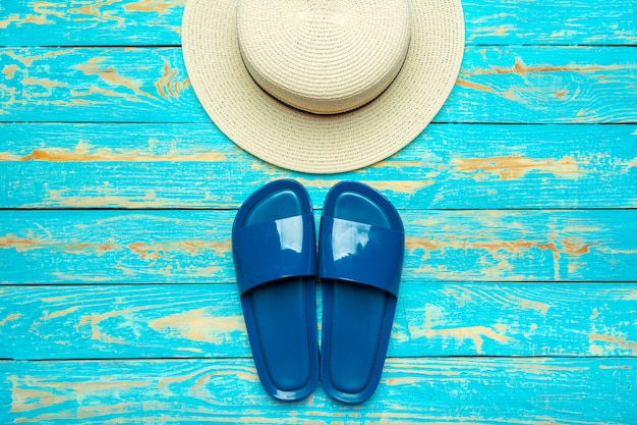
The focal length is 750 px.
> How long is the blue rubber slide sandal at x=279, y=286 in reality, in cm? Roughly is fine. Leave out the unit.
26
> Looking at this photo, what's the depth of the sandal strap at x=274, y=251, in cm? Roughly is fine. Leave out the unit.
89
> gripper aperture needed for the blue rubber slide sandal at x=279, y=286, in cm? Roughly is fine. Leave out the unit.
9
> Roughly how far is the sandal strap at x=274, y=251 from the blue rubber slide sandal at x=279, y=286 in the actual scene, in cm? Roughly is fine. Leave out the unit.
5
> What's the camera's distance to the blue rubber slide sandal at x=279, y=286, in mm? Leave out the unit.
920
